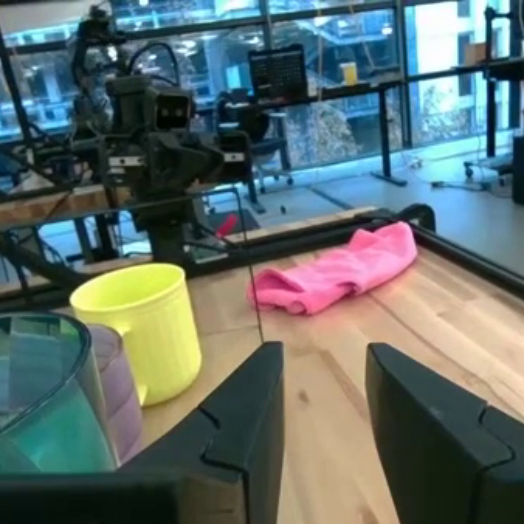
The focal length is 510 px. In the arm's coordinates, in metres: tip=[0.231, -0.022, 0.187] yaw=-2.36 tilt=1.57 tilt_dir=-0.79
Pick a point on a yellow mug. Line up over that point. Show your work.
Yellow mug: at (158, 343)
Going straight down, the gripper lands: below the picture
Gap right in the picture ~ -0.123 m
Gap up in the picture ~ 0.234 m
Picture right, in the arm's axes = (cos(yaw), sin(yaw)) = (cos(-2.36), sin(-2.36)) = (-0.710, -0.704)
Picture up, in the arm's axes = (-sin(yaw), cos(yaw)) = (0.704, -0.710)
Move = gap right * picture right + gap up * picture up = -0.123 * (-0.710, -0.704) + 0.234 * (0.704, -0.710) = (0.252, -0.080) m
Goal = tip + move = (0.231, -0.022) + (0.252, -0.080) = (0.483, -0.102) m
Length of the move = sqrt(0.252**2 + (-0.080)**2) = 0.264 m
Already lined up (within 0.02 m)? 0.264 >= 0.02, so no
